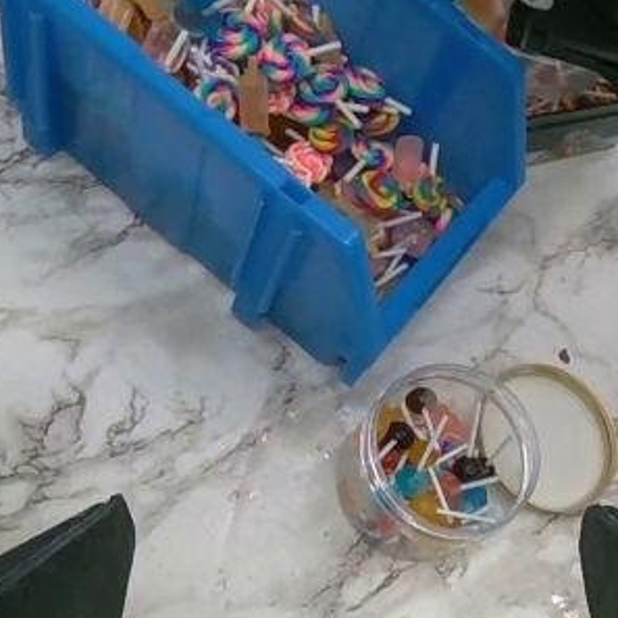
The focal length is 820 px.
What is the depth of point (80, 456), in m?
0.370
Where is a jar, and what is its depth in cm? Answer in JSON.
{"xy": [410, 519], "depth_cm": 35.7}
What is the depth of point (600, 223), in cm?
53.0
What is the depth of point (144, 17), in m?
0.387
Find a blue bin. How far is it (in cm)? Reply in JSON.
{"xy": [90, 98], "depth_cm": 36.0}
